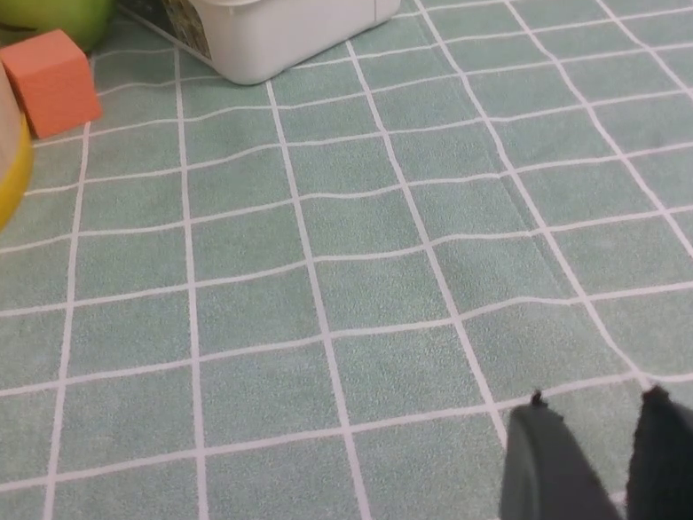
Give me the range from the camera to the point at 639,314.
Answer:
0.30 meters.
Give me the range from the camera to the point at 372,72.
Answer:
0.44 meters.
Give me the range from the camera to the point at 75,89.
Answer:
0.40 meters.
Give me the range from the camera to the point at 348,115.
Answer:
0.41 meters.
